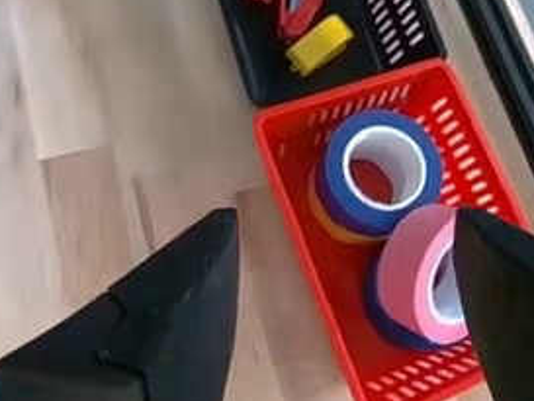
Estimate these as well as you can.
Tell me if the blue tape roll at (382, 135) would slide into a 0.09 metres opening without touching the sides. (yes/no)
Yes

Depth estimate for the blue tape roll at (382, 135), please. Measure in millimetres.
The blue tape roll at (382, 135) sits about 325 millimetres away.

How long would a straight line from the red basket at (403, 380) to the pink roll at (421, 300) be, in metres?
Roughly 0.055 metres.

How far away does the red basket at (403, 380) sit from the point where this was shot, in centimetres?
Estimated at 30.9 centimetres.

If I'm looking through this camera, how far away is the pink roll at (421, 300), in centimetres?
Roughly 28.2 centimetres from the viewpoint.

